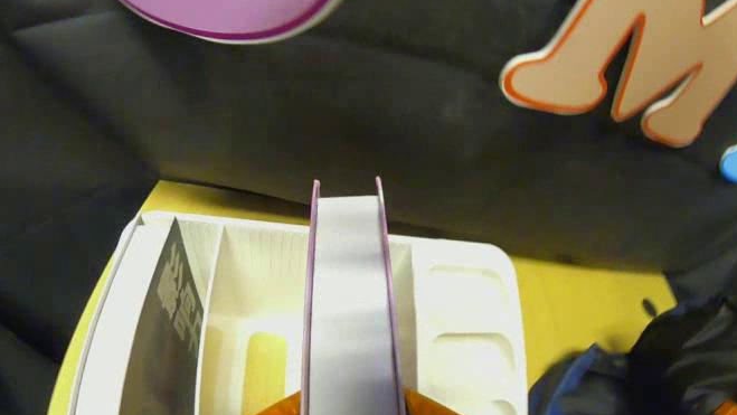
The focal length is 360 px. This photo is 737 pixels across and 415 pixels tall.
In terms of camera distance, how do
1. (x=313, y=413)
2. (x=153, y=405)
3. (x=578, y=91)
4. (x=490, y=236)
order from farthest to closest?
(x=490, y=236), (x=578, y=91), (x=153, y=405), (x=313, y=413)

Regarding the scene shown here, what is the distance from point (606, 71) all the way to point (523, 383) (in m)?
0.339

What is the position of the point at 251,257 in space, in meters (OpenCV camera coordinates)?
(-0.116, 0.055, 0.336)

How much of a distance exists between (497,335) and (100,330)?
312 millimetres

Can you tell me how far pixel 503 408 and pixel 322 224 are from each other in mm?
250

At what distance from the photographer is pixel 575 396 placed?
38.9 centimetres

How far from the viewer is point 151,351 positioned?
0.178 metres

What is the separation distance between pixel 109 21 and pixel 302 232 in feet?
1.053

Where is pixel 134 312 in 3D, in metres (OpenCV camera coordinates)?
(-0.135, 0.066, 0.166)

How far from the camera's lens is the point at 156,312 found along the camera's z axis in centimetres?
19.2

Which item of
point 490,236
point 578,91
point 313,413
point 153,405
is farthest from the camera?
point 490,236

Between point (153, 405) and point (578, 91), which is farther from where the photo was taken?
point (578, 91)

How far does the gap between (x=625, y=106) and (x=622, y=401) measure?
479mm

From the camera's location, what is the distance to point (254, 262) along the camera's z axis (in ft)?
1.120

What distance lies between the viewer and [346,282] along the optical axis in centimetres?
14.2

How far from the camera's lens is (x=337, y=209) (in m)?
0.173

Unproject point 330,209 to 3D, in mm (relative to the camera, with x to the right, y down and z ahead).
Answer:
(-18, 1, 173)

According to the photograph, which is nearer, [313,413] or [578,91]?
[313,413]

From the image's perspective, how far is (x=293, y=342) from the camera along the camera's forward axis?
396 millimetres

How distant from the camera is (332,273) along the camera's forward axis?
0.474 feet

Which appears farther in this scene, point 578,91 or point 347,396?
point 578,91

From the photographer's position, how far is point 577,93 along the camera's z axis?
295mm
